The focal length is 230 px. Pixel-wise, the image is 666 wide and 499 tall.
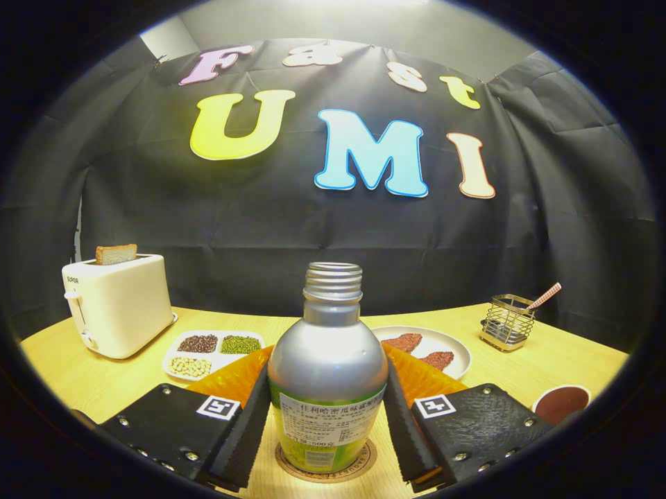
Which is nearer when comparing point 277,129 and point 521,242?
point 277,129

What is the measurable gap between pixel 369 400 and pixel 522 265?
0.942 meters

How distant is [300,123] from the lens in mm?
522

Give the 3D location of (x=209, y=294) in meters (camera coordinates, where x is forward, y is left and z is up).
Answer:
(0.518, 0.319, -0.130)

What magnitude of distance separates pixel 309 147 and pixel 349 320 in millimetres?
553

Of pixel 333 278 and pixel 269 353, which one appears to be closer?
pixel 333 278

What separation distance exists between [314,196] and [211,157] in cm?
30.3

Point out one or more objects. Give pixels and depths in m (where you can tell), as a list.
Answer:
- toaster [117,312]
- square coded marker [218,407]: 0.058 m
- bottle [327,353]: 0.091 m

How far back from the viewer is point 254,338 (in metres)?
0.345

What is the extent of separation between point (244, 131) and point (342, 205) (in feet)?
1.170

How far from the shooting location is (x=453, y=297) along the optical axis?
63.3cm

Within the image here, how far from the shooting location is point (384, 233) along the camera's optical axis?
0.580 metres

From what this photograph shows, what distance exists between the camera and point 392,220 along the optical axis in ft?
1.905

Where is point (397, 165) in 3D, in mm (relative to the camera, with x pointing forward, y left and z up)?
(573, -178, 266)

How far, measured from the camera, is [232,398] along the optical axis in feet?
0.232

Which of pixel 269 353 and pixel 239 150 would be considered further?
pixel 239 150

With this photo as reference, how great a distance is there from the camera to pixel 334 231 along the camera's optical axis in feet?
1.829

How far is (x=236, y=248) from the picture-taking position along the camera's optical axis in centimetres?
52.2
